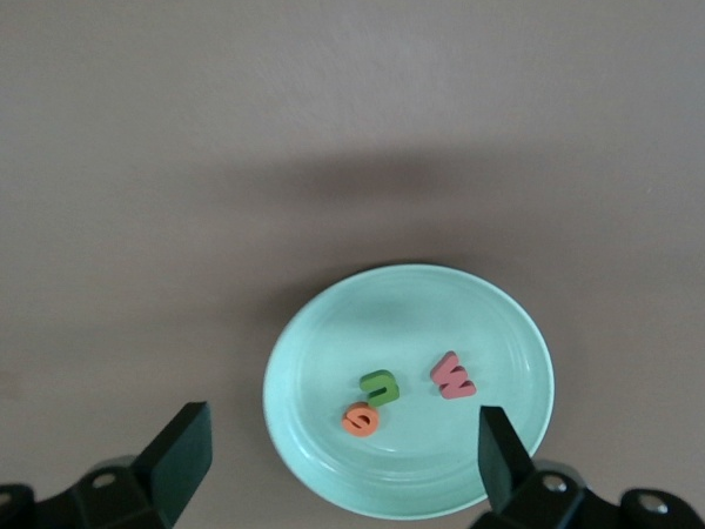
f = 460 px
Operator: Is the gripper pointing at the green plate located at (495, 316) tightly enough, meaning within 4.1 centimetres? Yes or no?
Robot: no
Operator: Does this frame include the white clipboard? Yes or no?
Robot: no
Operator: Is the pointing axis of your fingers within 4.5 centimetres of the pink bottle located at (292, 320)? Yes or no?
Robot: This image doesn't seem to have a pink bottle in it.
